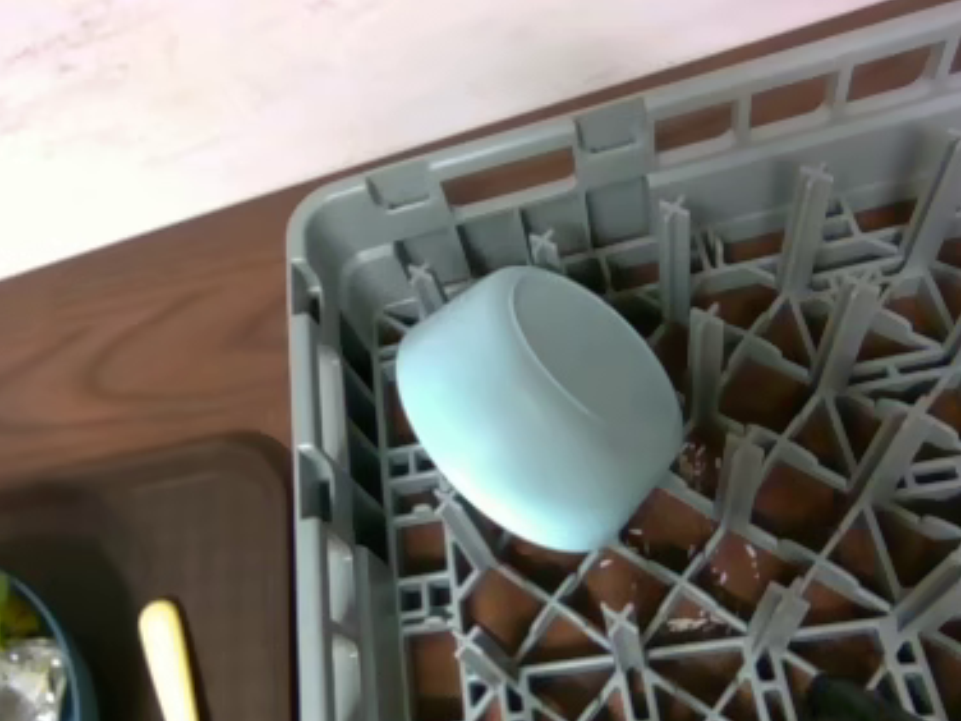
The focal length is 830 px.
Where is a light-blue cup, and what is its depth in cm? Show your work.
Location: (540, 402)
Endpoints: (443, 307), (639, 502)
Apparent size = sqrt((639 - 443)**2 + (502 - 307)**2) = 276 px
Physical size ~ 10.3 cm
Distance from the camera = focal length * physical size / apparent size = 830 * 10.3 / 276 = 31.0 cm
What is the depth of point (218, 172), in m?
0.52
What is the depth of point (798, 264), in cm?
37.2
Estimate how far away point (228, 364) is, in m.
0.49
